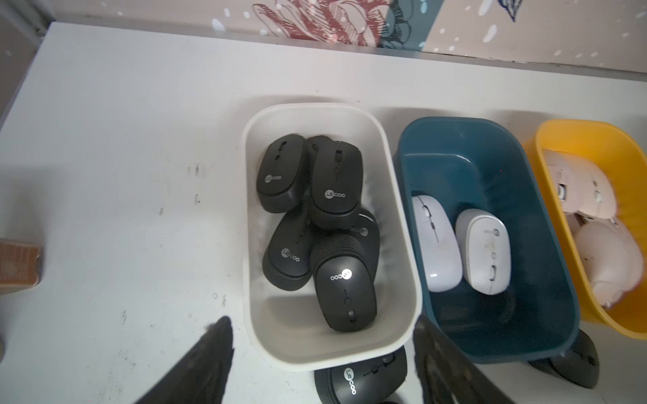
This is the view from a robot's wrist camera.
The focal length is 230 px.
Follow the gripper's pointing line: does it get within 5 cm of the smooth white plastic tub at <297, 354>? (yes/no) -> No
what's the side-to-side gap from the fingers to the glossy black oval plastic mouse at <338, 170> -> Right by 1.8 cm
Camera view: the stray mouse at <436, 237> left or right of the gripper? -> Right
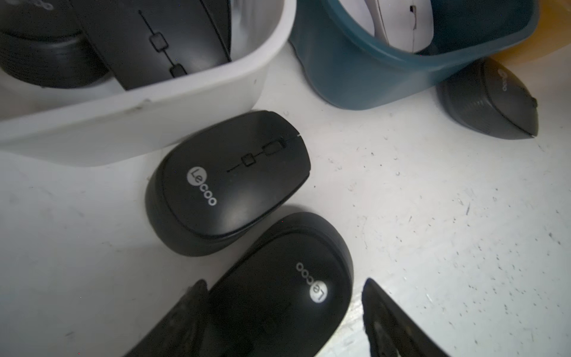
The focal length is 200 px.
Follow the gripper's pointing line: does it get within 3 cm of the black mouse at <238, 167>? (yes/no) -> No
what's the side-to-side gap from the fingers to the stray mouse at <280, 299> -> Left by 0.2 cm
